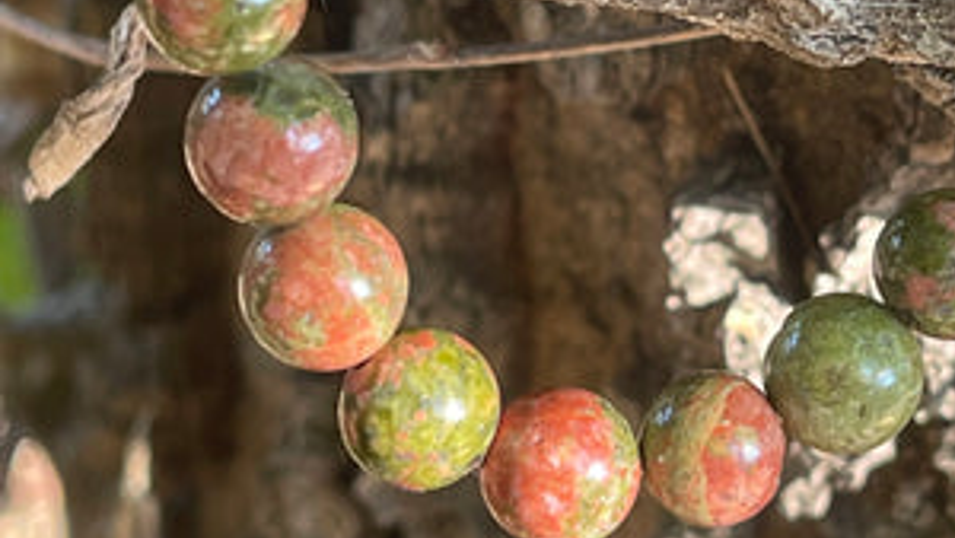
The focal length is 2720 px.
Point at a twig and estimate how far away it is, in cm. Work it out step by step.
Pixel: (771, 163)
Edges: (727, 68), (813, 256)
Span in pixels = √((813 - 727)² + (256 - 68)²) = 207 px
Real span ≈ 1.6 cm
Distance = focal length · real span / span in pixels = 2720 · 1.6 / 207 = 21.0 cm
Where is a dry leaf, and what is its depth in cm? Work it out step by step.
Pixel: (90, 113)
Edges: (33, 198), (141, 20)
Span in pixels = √((141 - 33)² + (198 - 20)²) = 208 px
Real span ≈ 1.2 cm
Distance = focal length · real span / span in pixels = 2720 · 1.2 / 208 = 15.7 cm
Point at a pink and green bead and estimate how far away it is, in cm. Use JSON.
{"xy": [272, 141], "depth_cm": 15.3}
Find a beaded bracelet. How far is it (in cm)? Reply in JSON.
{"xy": [310, 122], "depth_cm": 15.4}
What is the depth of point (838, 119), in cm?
20.3
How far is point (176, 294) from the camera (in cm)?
25.1
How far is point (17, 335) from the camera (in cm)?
25.4
